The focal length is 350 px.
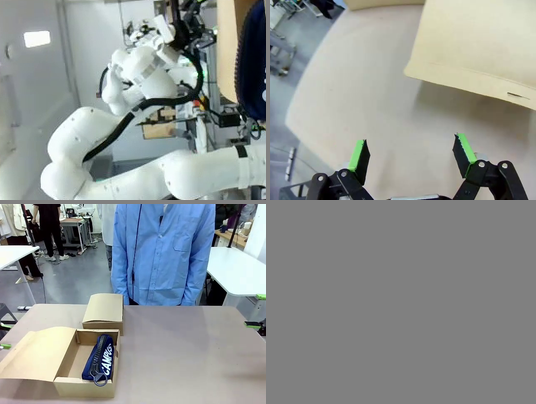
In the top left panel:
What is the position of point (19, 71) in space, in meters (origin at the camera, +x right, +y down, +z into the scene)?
(-1.273, -0.335, 3.835)

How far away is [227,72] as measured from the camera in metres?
0.778

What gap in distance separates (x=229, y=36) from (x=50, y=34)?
475.1 centimetres

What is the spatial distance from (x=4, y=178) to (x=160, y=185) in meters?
2.673

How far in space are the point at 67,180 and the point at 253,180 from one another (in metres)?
0.485

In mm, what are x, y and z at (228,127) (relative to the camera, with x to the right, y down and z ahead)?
(682, 190, 2465)

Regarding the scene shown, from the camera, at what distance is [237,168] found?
859 mm

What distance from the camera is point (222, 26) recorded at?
785mm

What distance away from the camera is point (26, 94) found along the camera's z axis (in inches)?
156.99

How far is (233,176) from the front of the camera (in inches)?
33.75

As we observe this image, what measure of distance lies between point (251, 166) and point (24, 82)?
3516mm

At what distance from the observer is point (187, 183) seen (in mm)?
825

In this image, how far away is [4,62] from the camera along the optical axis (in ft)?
11.358

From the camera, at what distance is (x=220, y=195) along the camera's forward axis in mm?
2764

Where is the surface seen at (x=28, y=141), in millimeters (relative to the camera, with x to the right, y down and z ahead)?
(-1184, 456, 3888)

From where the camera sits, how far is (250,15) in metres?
0.564

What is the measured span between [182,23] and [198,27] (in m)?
0.051
